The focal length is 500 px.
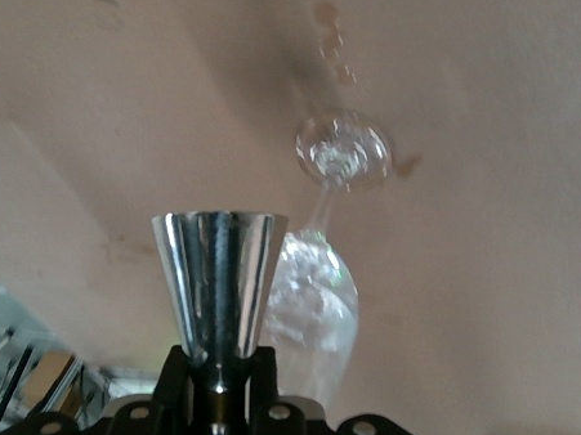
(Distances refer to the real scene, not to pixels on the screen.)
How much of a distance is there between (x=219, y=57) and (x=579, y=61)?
0.692 feet

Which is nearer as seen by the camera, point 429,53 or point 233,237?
point 233,237

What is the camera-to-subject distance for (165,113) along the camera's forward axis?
0.384m

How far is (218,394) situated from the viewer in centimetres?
13.8

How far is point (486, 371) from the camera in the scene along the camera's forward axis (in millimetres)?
511

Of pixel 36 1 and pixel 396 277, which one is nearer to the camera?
pixel 36 1

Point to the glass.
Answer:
(314, 312)

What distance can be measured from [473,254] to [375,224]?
0.078 m

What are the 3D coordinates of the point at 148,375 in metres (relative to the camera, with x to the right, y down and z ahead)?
(-0.236, 0.262, 0.818)

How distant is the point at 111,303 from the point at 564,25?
0.591 meters

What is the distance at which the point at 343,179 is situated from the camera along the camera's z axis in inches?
15.00

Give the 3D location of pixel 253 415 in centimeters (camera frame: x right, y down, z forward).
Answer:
(-0.9, 4.9, 12.4)

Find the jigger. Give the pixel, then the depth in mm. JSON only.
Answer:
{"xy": [218, 277], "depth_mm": 130}

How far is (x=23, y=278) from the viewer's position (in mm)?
690

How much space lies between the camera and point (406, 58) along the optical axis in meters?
0.298

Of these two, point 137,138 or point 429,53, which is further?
point 137,138

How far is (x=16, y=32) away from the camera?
366mm

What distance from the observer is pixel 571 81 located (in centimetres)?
28.2

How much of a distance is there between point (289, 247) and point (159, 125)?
0.176m
